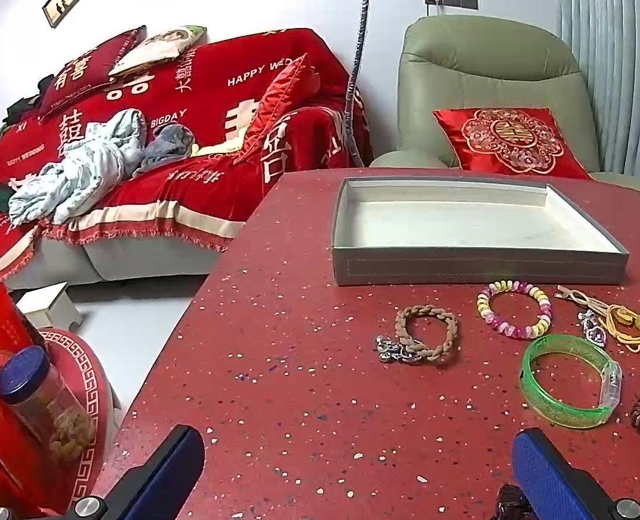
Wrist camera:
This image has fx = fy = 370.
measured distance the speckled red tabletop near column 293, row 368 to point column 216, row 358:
2.4 in
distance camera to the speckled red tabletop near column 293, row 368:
9.5 in
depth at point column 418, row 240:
14.7 in
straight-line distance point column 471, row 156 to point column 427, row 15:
41.0 in
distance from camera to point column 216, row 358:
10.2 in
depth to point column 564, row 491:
2.3 in
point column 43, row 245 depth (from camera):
46.7 in
